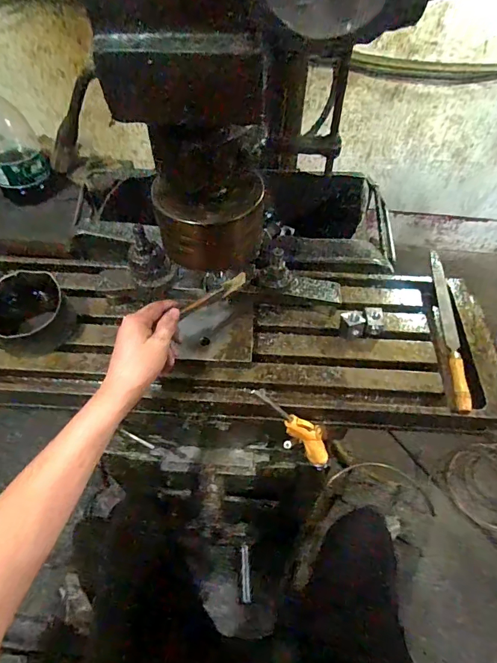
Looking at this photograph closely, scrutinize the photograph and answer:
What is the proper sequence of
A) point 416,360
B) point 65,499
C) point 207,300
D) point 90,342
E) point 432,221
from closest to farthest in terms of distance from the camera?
point 65,499, point 207,300, point 416,360, point 90,342, point 432,221

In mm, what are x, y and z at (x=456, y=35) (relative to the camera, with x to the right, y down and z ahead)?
(643, -914, 1239)

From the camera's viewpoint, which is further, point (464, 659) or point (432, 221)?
point (432, 221)

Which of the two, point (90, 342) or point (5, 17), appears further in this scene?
point (5, 17)

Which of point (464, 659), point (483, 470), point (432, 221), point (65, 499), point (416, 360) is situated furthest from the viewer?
point (432, 221)

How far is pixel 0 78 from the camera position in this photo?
153.5cm

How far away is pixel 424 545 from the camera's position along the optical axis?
127.0 cm

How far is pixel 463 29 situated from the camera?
1226mm

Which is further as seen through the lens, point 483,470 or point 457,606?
point 483,470

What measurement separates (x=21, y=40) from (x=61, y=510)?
178.1cm

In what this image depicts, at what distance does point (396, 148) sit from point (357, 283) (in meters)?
1.190

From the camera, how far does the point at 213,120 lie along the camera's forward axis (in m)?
0.390

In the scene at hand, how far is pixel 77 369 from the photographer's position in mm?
556

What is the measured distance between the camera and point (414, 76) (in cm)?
134.4

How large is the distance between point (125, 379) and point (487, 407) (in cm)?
44.7

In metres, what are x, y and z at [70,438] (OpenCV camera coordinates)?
(-0.166, 0.100, 0.374)

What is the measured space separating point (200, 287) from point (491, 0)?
1322 mm

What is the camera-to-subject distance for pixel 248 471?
636 millimetres

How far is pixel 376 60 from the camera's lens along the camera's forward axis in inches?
50.99

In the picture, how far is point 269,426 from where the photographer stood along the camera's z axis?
639mm

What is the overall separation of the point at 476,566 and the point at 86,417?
1298 millimetres

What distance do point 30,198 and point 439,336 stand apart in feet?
4.609

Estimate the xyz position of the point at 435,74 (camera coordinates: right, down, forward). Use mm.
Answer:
(621, -852, 1331)
